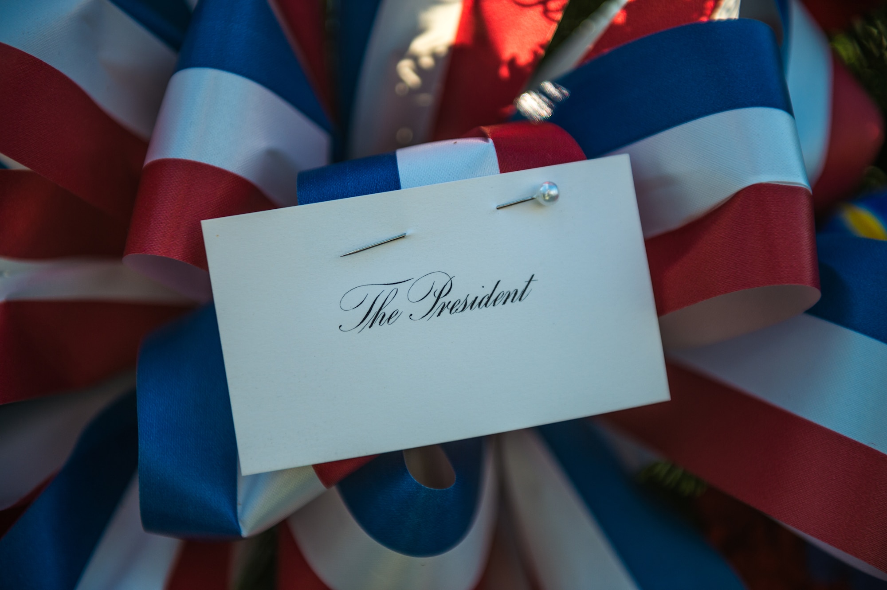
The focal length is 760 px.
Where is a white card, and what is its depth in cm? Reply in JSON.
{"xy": [409, 336], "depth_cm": 15.6}
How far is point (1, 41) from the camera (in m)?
0.16
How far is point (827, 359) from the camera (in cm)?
16.8
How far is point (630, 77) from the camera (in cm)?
16.7
